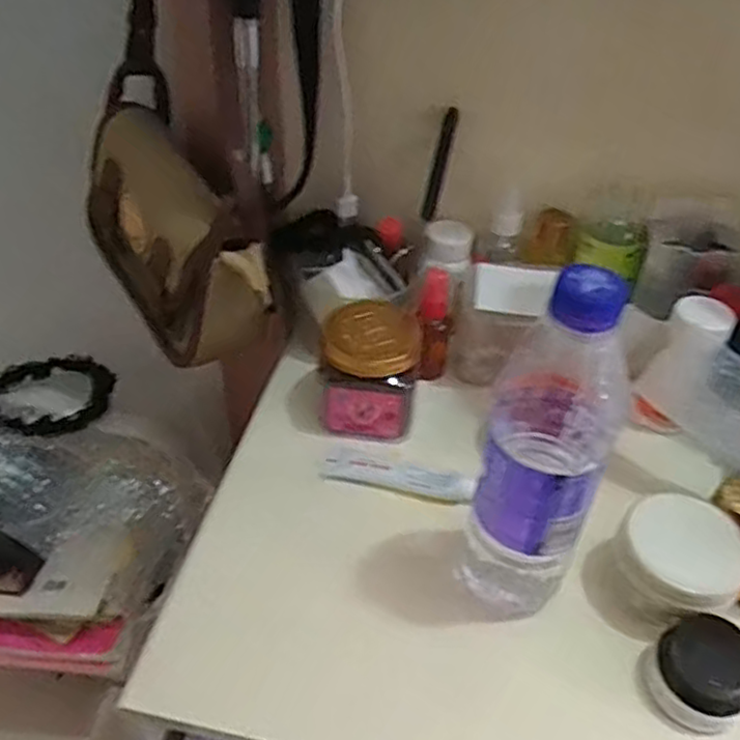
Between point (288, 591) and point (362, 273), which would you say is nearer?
point (288, 591)

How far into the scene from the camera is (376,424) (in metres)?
0.522

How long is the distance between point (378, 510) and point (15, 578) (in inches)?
16.86

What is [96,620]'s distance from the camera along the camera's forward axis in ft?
2.328

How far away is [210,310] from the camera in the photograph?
20.62 inches

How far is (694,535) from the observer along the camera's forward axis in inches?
16.55

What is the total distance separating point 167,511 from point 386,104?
1.362 ft

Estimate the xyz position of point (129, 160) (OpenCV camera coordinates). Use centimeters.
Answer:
(-18.3, -16.0, 54.4)

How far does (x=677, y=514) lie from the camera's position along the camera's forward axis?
16.78 inches

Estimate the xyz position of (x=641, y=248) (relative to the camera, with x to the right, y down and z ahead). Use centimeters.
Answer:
(20.3, -9.1, 53.7)

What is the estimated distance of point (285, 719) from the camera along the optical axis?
0.424 meters

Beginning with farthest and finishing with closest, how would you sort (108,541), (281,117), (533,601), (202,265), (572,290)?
(108,541) > (281,117) > (202,265) > (533,601) > (572,290)

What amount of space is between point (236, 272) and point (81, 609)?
0.408 m

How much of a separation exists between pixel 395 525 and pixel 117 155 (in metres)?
0.350

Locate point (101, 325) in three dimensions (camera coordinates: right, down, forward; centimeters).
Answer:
(-47.5, -7.8, 126.4)

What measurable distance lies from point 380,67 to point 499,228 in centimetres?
14.9

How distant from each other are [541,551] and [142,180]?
0.382 meters

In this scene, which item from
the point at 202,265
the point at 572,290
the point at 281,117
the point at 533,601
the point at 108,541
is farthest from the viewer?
the point at 108,541

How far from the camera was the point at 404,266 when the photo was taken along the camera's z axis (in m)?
0.594

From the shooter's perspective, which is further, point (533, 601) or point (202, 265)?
point (202, 265)

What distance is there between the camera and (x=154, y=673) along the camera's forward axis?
40.8 centimetres

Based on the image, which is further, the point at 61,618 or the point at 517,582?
the point at 61,618

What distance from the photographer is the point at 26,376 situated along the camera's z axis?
69.0 cm
